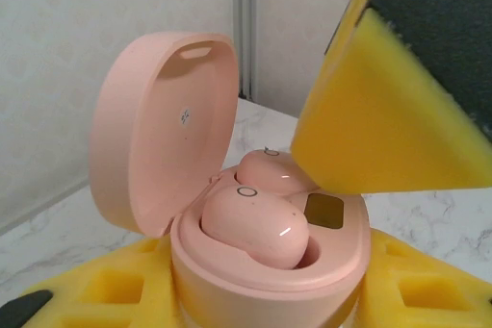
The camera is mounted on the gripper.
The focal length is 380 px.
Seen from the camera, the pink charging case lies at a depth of 7.9 centimeters.
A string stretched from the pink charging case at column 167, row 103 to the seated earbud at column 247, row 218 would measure 3.0 centimeters.
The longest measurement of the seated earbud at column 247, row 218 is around 2.1 centimeters.
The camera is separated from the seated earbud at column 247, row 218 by 6.6 centimeters.
